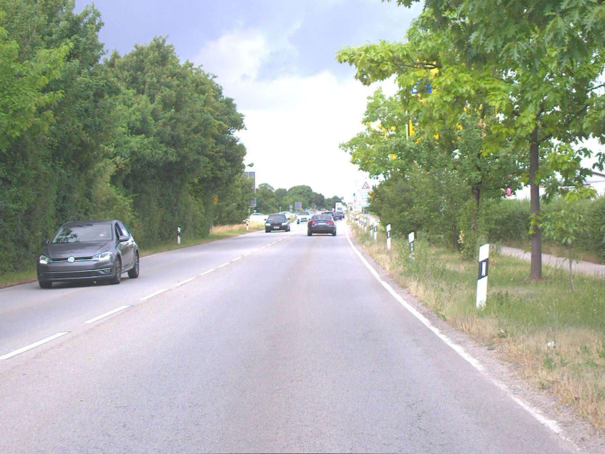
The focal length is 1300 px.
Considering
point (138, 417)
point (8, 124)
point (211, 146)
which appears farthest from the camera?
point (211, 146)

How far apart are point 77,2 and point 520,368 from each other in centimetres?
3171

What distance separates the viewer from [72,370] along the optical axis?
11899mm

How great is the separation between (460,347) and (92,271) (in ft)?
52.8

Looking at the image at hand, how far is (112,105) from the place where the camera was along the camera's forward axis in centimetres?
3983

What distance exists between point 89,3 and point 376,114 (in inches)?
799

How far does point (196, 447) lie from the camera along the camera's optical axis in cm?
812

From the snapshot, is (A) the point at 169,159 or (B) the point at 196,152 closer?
(A) the point at 169,159

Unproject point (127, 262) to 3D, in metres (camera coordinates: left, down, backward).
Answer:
(3.89, 0.79, -28.92)

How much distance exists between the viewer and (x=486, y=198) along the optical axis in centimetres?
3393

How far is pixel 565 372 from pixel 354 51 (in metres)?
14.4

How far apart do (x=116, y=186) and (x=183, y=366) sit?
3702 cm

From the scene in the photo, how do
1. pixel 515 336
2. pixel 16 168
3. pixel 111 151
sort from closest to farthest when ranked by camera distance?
pixel 515 336, pixel 16 168, pixel 111 151

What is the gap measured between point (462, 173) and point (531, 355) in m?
28.2

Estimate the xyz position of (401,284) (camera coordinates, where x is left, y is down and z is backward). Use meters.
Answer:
(-1.96, 1.14, -25.73)

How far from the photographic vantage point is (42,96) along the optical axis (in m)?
29.6

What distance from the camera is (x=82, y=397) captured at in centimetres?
1012

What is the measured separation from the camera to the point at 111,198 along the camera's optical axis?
47068 mm

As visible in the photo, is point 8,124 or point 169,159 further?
point 169,159

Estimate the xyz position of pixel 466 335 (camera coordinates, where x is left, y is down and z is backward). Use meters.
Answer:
(-1.94, 1.27, -15.31)

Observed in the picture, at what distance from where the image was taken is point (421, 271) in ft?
88.4

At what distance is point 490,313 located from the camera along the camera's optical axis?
16515 mm

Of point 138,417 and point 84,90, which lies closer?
point 138,417
